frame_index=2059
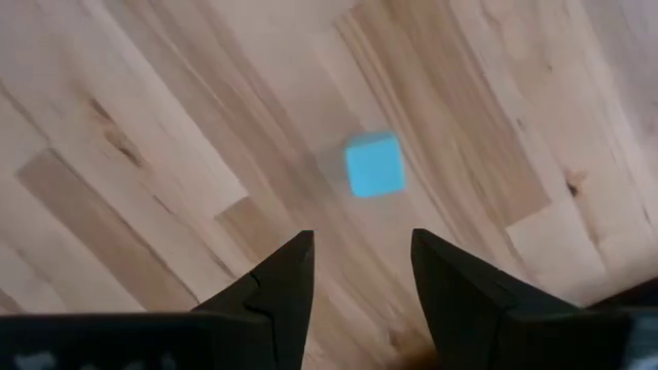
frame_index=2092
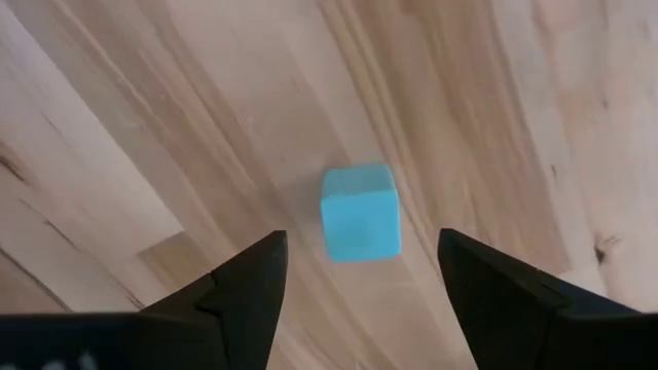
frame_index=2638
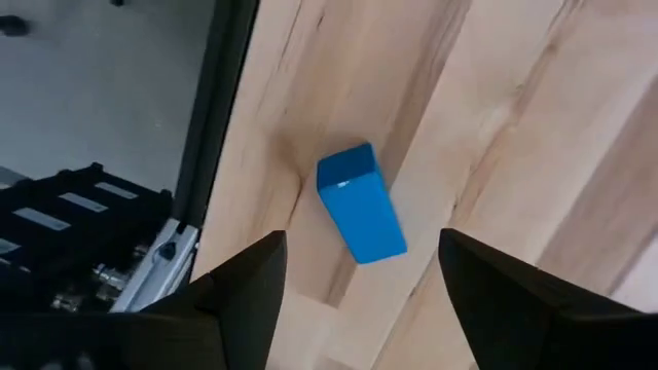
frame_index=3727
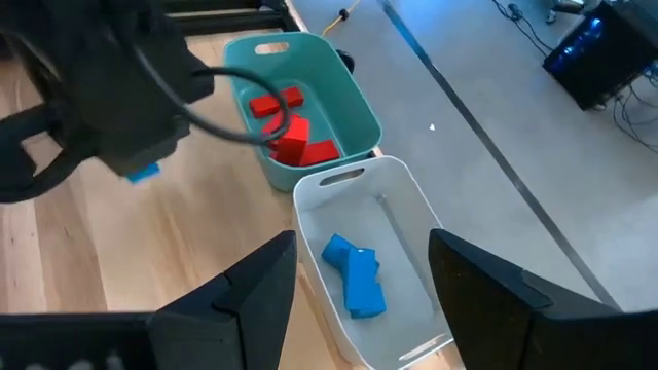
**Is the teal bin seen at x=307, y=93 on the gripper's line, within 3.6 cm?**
no

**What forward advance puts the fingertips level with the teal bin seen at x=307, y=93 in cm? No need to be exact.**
43 cm

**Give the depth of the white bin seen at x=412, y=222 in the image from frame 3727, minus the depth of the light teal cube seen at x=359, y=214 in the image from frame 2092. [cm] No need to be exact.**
27 cm

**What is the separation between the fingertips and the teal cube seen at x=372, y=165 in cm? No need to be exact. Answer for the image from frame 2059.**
8 cm

